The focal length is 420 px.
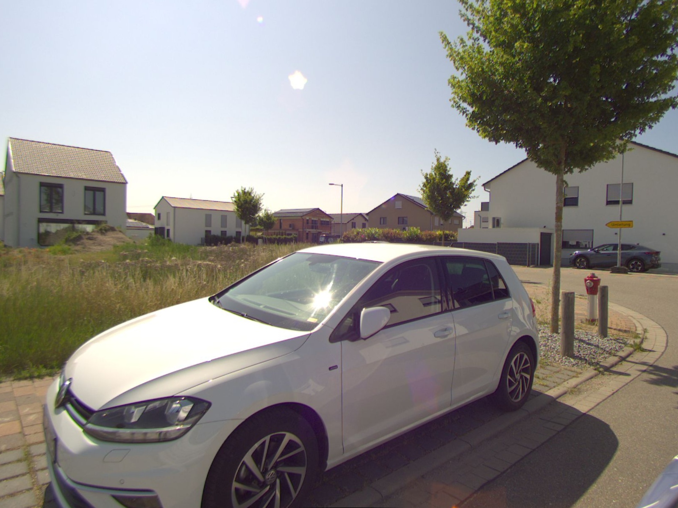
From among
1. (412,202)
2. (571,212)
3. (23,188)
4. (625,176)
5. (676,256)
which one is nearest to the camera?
(676,256)

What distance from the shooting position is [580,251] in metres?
24.9

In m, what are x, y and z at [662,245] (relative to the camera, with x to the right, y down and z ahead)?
(19.54, -0.49, 24.84)

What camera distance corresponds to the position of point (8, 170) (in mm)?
37403

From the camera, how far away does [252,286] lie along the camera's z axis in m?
3.68

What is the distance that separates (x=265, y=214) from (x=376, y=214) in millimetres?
20705

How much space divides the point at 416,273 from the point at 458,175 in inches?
711

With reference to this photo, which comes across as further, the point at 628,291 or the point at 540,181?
the point at 540,181

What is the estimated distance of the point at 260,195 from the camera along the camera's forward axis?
35.4 meters

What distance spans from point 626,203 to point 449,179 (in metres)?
13.7

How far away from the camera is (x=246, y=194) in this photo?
35130mm

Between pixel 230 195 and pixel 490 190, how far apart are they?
20913 millimetres

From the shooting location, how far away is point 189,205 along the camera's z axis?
232ft

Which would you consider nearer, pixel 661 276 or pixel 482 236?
pixel 661 276

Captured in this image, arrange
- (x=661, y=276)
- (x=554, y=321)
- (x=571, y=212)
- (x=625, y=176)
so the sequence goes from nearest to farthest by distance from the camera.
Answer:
(x=554, y=321), (x=661, y=276), (x=625, y=176), (x=571, y=212)

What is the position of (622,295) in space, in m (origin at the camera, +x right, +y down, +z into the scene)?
(9.05, 1.27, 13.19)

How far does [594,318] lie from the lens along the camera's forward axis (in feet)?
26.6

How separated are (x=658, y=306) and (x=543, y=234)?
1803 cm

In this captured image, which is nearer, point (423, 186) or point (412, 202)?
point (423, 186)

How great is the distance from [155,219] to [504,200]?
6138cm

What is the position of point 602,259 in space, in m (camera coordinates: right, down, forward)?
(15.29, 0.32, 24.04)

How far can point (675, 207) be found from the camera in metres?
24.4

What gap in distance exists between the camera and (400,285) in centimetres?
469
